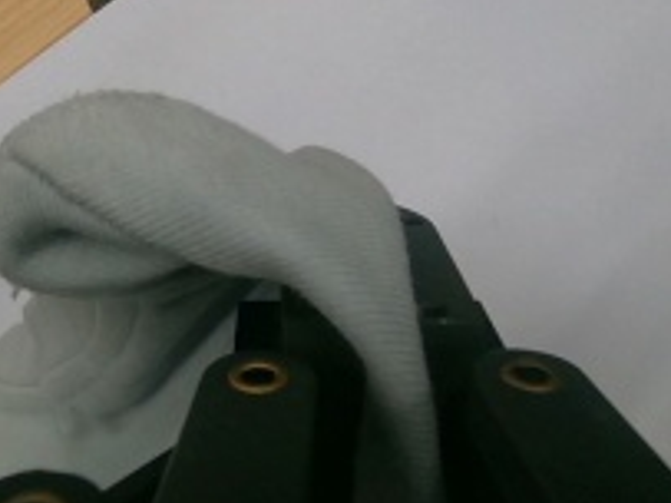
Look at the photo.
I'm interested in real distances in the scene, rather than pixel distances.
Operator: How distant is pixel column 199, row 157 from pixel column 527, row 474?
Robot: Just about 4.8 cm.
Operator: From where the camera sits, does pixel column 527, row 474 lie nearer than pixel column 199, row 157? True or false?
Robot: True
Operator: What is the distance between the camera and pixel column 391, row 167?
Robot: About 35.2 cm.
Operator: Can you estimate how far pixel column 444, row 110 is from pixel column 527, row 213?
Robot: Roughly 6.5 cm in a straight line.
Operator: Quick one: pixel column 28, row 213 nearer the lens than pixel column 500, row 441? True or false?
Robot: False
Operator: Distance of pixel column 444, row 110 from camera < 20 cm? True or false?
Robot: False
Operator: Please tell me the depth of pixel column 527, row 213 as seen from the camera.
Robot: About 35.2 cm.
